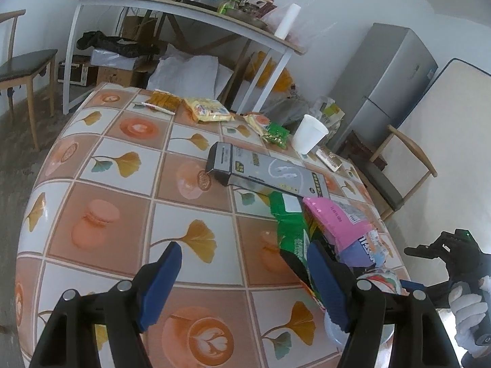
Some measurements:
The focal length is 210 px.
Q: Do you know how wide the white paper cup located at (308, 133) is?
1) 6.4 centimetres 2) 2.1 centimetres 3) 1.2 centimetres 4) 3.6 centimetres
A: 1) 6.4 centimetres
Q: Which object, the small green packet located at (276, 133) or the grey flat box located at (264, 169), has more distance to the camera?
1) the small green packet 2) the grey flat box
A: 1) the small green packet
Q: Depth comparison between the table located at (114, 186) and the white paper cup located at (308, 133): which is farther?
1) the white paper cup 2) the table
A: 1) the white paper cup
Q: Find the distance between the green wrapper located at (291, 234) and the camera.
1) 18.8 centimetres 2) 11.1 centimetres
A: 1) 18.8 centimetres
